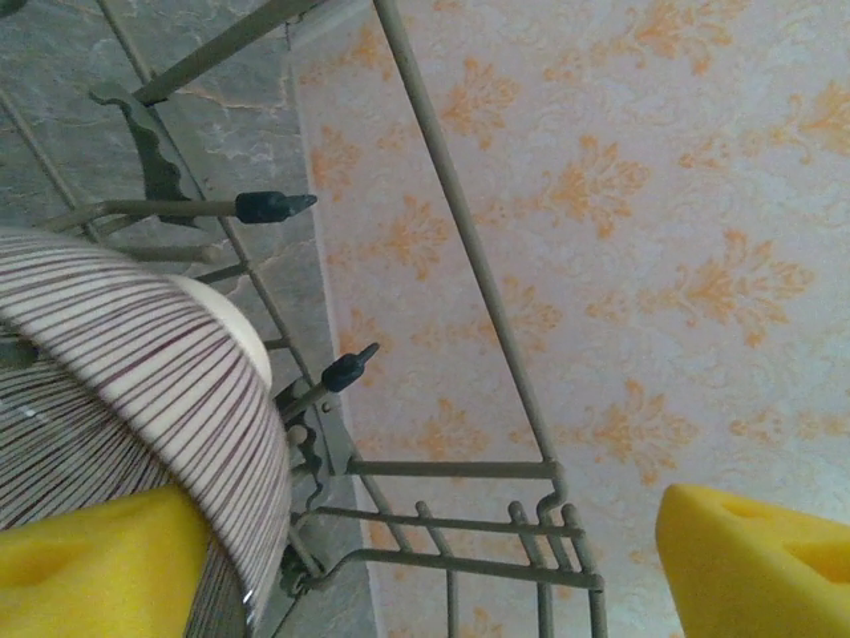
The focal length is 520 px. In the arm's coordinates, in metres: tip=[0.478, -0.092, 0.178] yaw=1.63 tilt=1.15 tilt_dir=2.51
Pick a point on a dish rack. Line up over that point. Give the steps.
Dish rack: pixel (181, 192)
Going straight down, the gripper lands at: (304, 506)
Offset right in the picture ≈ -0.015 m
Offset up in the picture ≈ 0.087 m
Picture right, in the arm's axes = (cos(yaw), sin(yaw)) = (cos(1.63), sin(1.63)) = (-0.059, 0.998)
Picture up, in the arm's axes = (-sin(yaw), cos(yaw)) = (-0.998, -0.059)
Move = offset right * picture right + offset up * picture up = -0.015 * (-0.059, 0.998) + 0.087 * (-0.998, -0.059) = (-0.086, -0.020) m
Target = tip + move = (0.478, -0.092) + (-0.086, -0.020) = (0.392, -0.112) m
Distance to move = sqrt((-0.086)^2 + (-0.020)^2) = 0.088 m
Lined up before the move (within 0.02 m)? 0.088 >= 0.02, so no
